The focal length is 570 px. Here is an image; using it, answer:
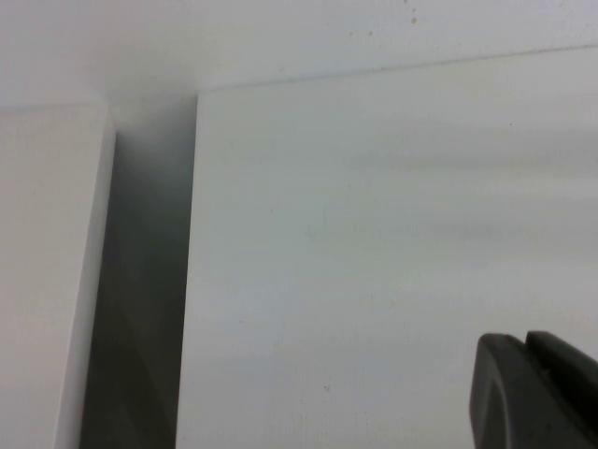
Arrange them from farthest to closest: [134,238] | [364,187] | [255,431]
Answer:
[134,238] > [364,187] > [255,431]

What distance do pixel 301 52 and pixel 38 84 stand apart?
21.5cm

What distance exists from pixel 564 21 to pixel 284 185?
0.884 feet

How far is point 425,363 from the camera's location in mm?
289

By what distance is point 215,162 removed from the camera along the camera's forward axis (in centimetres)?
41.3

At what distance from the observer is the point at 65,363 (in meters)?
0.300

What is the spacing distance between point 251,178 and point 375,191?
0.087 meters

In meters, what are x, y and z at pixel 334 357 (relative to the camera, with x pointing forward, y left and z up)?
(0.292, -0.020, -0.062)

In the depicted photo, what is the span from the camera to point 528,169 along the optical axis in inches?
15.17

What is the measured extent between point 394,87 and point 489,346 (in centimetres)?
38.3

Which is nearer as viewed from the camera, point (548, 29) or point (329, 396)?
point (329, 396)

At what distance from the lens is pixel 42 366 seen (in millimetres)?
302

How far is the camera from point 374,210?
0.371m

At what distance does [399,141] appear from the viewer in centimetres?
41.5

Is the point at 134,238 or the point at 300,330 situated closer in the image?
the point at 300,330

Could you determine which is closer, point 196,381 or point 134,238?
point 196,381

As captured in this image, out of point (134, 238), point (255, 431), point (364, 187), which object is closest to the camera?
point (255, 431)

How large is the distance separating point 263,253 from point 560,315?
169mm

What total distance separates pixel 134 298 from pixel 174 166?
0.178 meters

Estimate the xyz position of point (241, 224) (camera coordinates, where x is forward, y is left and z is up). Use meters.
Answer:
(0.364, 0.035, 0.008)

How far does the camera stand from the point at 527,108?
1.402 ft

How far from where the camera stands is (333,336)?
0.988 ft

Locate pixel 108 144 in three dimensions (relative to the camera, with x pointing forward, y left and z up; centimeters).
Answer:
(46.5, 15.2, 7.6)
